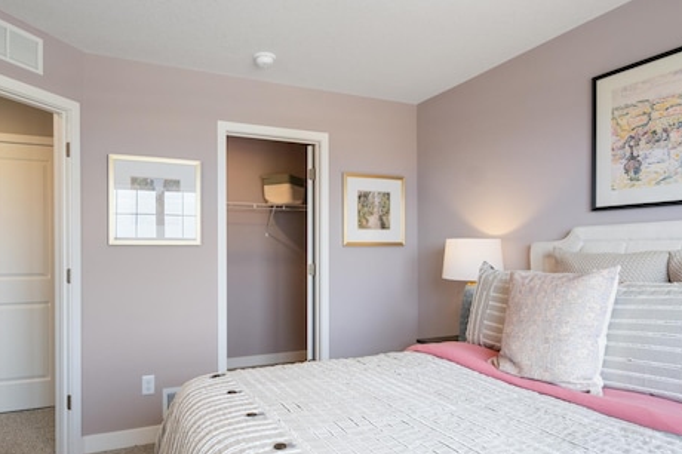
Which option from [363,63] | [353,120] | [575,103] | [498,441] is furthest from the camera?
[353,120]

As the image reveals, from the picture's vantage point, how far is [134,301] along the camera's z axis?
2909mm

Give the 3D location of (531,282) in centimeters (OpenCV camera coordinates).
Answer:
(76, 23, 184)

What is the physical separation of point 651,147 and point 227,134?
254cm

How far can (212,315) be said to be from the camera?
3.15 m

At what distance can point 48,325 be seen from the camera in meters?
3.51

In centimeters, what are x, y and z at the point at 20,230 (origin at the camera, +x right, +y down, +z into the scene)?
(-256, 3, 349)

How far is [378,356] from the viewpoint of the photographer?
85.8 inches

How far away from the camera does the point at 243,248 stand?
465cm

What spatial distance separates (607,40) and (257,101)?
2196 millimetres

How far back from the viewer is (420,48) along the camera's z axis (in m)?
2.91

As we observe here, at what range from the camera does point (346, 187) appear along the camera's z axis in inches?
144

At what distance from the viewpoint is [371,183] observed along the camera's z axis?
375 cm

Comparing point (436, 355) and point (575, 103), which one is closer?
point (436, 355)

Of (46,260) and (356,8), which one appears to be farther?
(46,260)

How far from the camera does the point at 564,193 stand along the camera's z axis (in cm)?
266

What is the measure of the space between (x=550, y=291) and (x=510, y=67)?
74.3 inches

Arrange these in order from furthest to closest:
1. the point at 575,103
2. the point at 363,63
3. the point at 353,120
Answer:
the point at 353,120, the point at 363,63, the point at 575,103

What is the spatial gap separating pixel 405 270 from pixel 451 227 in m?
0.59

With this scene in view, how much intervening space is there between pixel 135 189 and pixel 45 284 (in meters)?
1.37

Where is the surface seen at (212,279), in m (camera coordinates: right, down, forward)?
(-0.92, 0.38, 3.16)

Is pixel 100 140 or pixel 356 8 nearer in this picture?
pixel 356 8

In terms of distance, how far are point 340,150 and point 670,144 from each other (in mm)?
2137
